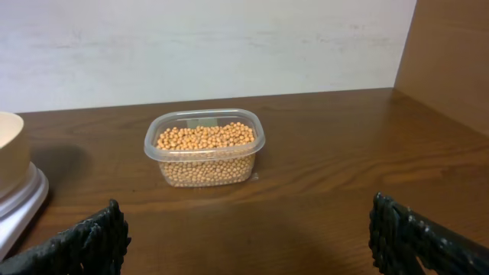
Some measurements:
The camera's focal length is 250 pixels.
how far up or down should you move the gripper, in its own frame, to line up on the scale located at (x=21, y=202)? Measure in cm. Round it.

It's 12 cm down.

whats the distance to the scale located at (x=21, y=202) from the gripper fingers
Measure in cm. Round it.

33 cm, roughly.

